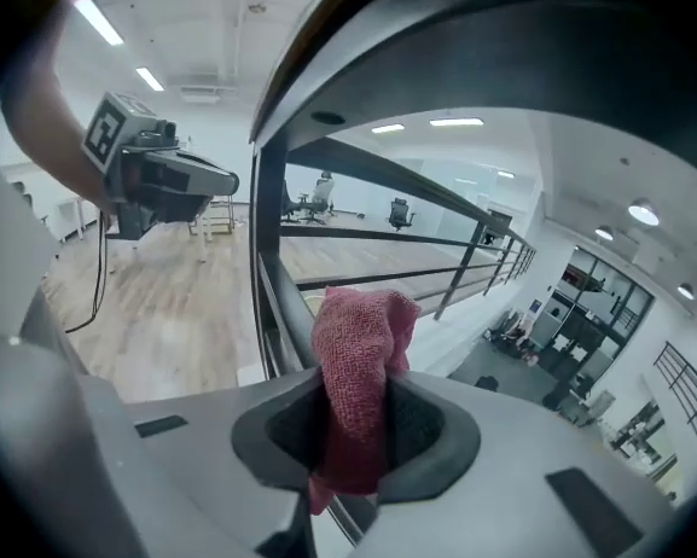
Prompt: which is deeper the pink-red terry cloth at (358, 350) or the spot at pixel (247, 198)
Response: The spot at pixel (247, 198).

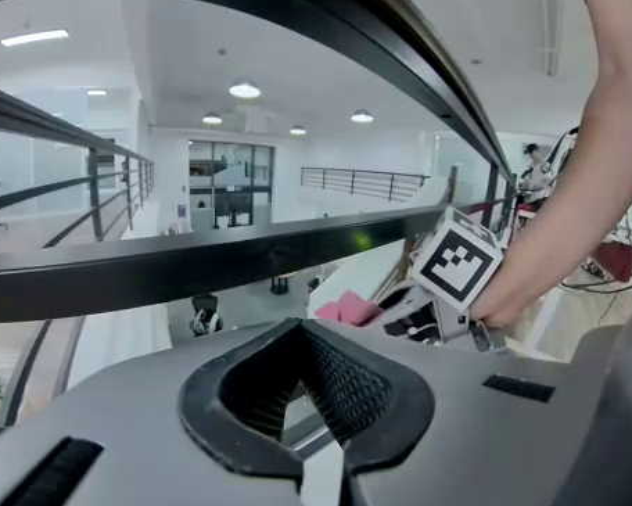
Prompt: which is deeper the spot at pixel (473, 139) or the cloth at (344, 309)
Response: The spot at pixel (473, 139).

